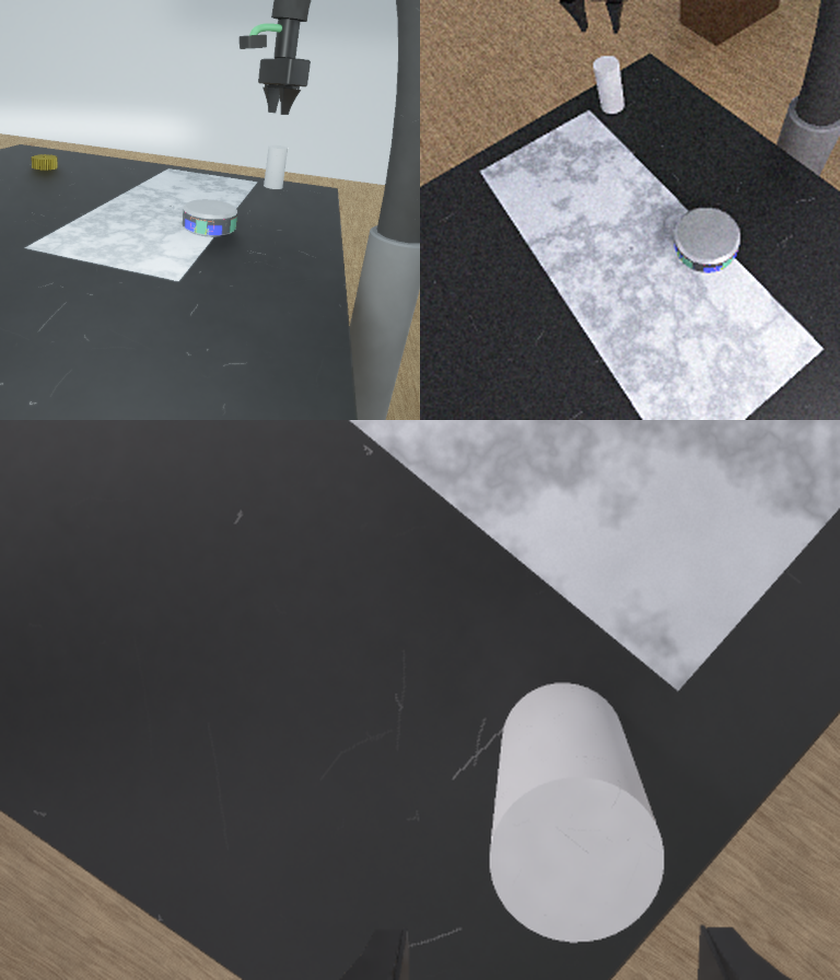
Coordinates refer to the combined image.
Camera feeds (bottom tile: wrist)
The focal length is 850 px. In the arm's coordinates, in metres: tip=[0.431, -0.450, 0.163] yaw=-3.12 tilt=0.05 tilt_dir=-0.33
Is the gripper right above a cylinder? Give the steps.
Cylinder: at (572, 819)
Where the gripper would land: (544, 798)
Offset right in the picture: about 0.006 m
Offset up in the picture: about -0.005 m
Picture right, in the arm's axes = (cos(yaw), sin(yaw)) = (cos(-3.12), sin(-3.12)) = (-1.000, -0.022)
Picture up, in the arm's axes = (-sin(yaw), cos(yaw)) = (0.022, -1.000)
Move = offset right * picture right + offset up * picture up = 0.006 * (-1.000, -0.022) + (-0.005) * (0.022, -1.000) = (-0.006, 0.005) m
New position = tip + move = (0.431, -0.450) + (-0.006, 0.005) = (0.425, -0.445) m
Distance to move = sqrt((-0.006)^2 + 0.005^2) = 0.008 m
Lined up (within 0.02 m)? 0.008 < 0.02, so yes
